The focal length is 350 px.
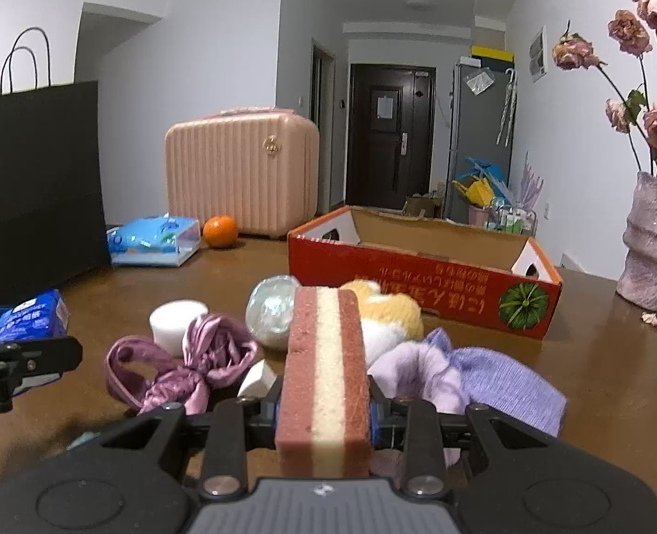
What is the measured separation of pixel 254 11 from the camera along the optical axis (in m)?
2.424

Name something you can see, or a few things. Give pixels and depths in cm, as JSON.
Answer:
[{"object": "pink-and-cream layered sponge", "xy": [325, 347], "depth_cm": 12.9}, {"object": "open red cardboard box", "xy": [417, 283], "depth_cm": 38.2}, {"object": "yellow-and-white plush toy", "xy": [389, 319], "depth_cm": 27.2}, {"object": "white round puff", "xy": [177, 322], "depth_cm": 29.5}, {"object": "lilac pouch", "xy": [487, 385], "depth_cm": 21.4}, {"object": "purple satin scrunchie", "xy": [188, 364], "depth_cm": 23.1}]

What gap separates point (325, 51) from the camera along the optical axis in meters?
3.500

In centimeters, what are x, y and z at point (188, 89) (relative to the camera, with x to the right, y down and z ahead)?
(-131.7, -173.7, 283.4)

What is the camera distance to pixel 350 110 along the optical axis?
15.300 feet

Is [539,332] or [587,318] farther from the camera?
[587,318]

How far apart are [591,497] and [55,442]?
303 mm

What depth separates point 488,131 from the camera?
2669 mm

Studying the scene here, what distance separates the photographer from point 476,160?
260.2 cm

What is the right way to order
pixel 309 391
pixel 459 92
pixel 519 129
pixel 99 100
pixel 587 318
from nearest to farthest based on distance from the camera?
pixel 309 391
pixel 587 318
pixel 519 129
pixel 459 92
pixel 99 100

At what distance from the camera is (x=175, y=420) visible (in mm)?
80

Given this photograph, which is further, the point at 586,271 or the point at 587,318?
the point at 586,271

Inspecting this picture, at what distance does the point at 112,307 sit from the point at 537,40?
8.484 feet

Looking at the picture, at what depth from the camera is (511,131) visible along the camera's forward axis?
2595 millimetres

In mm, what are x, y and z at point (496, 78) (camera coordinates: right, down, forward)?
(1466, -1703, 2468)

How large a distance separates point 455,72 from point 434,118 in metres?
1.843

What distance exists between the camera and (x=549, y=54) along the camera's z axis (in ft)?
4.867

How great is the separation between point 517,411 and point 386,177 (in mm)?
4903
